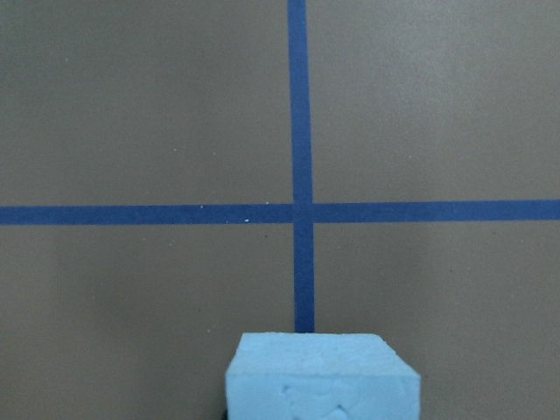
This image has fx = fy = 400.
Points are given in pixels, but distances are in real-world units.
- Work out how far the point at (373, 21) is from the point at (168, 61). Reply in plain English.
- Best guess: 112 millimeters.
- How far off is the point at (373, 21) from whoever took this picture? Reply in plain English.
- That's 215 millimeters.
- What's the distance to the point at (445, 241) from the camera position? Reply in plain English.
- That's 199 millimeters.
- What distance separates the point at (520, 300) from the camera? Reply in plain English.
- The point at (520, 300) sits about 194 millimeters away.
